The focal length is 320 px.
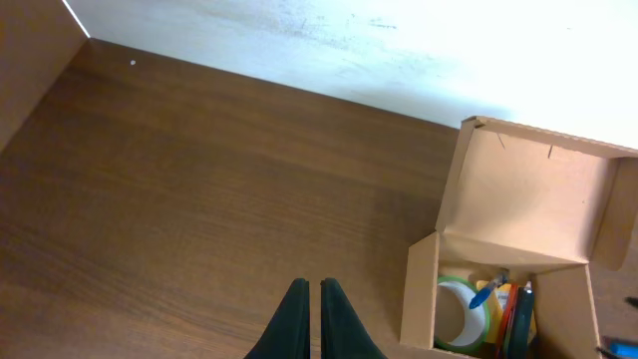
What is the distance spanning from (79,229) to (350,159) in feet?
1.385

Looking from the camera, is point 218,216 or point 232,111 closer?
point 218,216

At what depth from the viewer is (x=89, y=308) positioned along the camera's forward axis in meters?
0.424

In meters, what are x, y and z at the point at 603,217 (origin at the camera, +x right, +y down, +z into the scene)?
(0.340, 0.045, 0.383)

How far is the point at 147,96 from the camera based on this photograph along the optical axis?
1.859 feet

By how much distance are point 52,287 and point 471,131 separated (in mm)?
574

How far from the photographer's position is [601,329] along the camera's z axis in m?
0.462

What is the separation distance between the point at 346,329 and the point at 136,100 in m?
0.618

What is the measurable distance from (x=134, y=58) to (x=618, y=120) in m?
0.810

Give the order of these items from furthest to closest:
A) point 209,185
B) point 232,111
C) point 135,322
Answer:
1. point 232,111
2. point 209,185
3. point 135,322

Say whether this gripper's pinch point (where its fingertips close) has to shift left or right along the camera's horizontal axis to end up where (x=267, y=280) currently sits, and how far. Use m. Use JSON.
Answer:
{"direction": "left", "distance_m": 0.072}

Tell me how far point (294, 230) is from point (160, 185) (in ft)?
0.720

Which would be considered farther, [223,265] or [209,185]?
[209,185]

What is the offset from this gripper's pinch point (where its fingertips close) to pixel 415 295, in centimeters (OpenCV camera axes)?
(12.5, 11.7, 32.4)

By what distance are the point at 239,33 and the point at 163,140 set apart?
8.38 inches

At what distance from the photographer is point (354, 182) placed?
0.527 m

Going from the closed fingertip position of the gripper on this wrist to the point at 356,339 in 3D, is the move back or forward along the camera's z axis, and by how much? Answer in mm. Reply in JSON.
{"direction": "back", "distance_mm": 35}

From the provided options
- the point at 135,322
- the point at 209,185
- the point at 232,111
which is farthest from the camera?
the point at 232,111

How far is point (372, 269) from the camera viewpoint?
47.3 cm

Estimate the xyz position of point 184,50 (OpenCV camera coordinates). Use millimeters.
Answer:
(-243, -234, 579)

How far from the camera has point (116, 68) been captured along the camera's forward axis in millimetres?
586

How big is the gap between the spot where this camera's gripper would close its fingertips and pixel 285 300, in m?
0.018

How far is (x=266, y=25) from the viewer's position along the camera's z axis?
48.2 centimetres

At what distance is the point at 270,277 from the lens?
1.501 feet

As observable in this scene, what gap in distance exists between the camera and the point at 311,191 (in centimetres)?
51.5

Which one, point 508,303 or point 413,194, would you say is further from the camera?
point 413,194

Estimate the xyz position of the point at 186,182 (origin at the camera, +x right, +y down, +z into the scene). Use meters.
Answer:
(-0.208, 0.005, 0.506)
